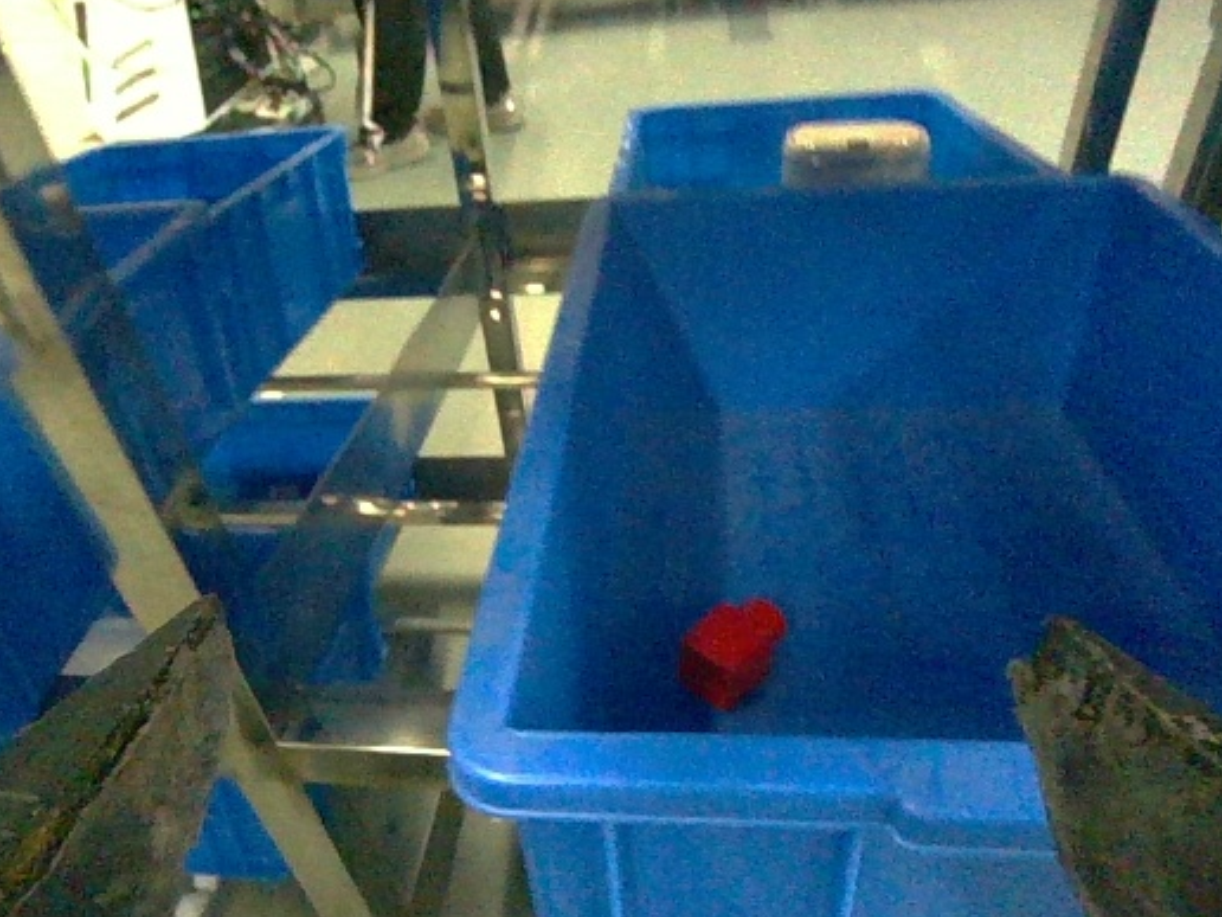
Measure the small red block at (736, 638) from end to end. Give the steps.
Real size ≈ 5.8 cm
Edges: (699, 695), (762, 601)
Apparent size = √((762 - 699)² + (695 - 601)²) = 113 px
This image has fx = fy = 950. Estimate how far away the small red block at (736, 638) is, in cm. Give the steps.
Depth = focal length · real size / apparent size = 950 · 5.8 / 113 = 48.8 cm
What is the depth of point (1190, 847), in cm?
7.6
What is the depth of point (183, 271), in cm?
70.7
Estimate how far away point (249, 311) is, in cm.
83.8
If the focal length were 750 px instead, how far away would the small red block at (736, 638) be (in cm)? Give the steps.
Depth = focal length · real size / apparent size = 750 · 5.8 / 113 = 38.5 cm
